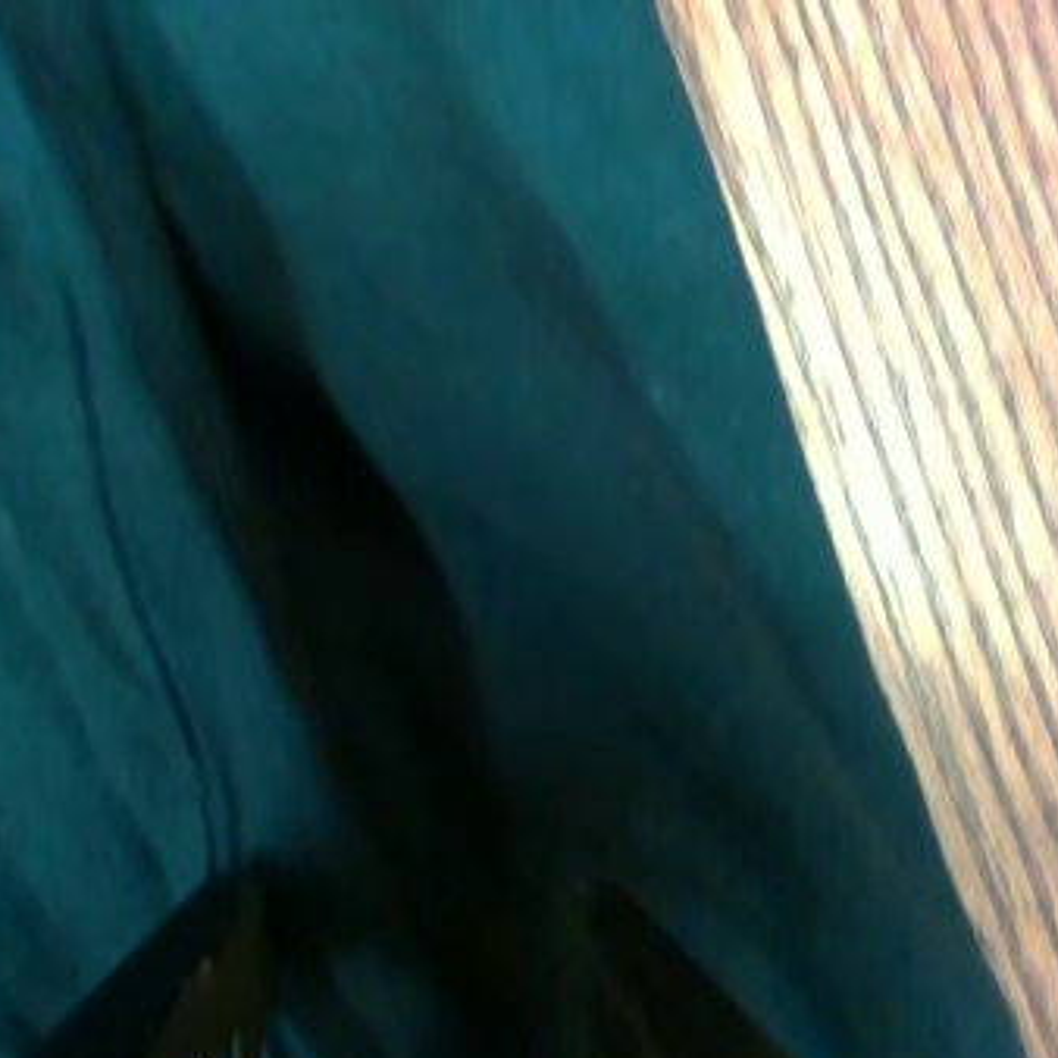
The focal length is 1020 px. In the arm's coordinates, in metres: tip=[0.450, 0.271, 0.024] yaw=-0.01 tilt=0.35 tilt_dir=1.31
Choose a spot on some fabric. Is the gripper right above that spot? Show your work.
Fabric: pixel (120, 377)
Where the gripper would land: (390, 853)
Error right in the image: about -0.030 m
Error up in the image: about 0.053 m
Image right, in the arm's axes = (cos(yaw), sin(yaw)) = (cos(-0.01), sin(-0.01)) = (1.000, -0.010)
Image up, in the arm's axes = (-sin(yaw), cos(yaw)) = (0.010, 1.000)
Move = error right * image right + error up * image up = -0.030 * (1.000, -0.010) + 0.053 * (0.010, 1.000) = (-0.029, 0.053) m
Goal = tip + move = (0.450, 0.271) + (-0.029, 0.053) = (0.421, 0.324) m
Length of the move = sqrt((-0.029)^2 + 0.053^2) = 0.060 m
Lined up (within 0.02 m)? 0.060 >= 0.02, so no
